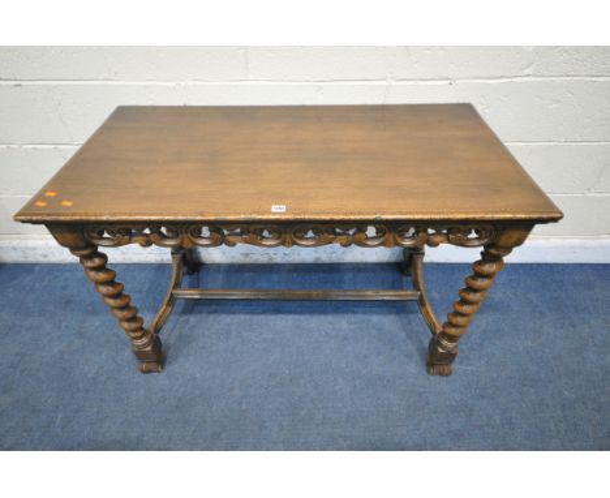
the turned leg at 112,296 / the carved block foot at 151,357 distance - 0.35 meters
the pierced scroll carving at 291,235 / the oak console table at 292,198 distance - 0.10 meters
depth order the pierced scroll carving vs the turned leg at 112,296 - farther - the turned leg
far object the oak console table vs the carved block foot at 151,357 - the carved block foot
larger_object the oak console table vs the pierced scroll carving - the oak console table
